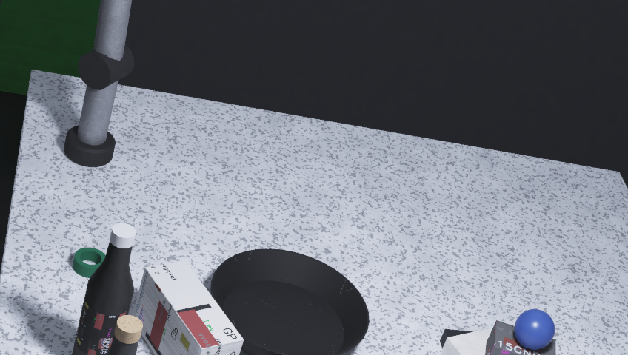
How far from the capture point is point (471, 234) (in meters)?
2.22

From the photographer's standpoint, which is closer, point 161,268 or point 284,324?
point 161,268

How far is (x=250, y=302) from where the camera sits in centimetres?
190.0

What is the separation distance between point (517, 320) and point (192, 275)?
0.46 meters

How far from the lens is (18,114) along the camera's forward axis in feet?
11.45

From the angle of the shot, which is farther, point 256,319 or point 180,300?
point 256,319

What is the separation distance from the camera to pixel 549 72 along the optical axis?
15.078 ft

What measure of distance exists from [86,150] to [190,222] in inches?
8.18

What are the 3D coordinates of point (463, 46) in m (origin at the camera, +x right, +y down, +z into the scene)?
(0.540, -0.473, 4.587)

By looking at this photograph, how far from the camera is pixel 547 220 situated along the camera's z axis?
232.0 centimetres

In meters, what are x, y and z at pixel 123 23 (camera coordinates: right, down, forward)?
(-0.293, -0.237, 1.955)

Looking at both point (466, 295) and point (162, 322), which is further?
point (466, 295)

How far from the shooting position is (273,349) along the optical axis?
1829 mm

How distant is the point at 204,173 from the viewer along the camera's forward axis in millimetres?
2150

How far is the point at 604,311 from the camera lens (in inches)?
84.00

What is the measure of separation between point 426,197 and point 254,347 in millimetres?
611

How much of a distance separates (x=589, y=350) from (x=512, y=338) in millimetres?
272
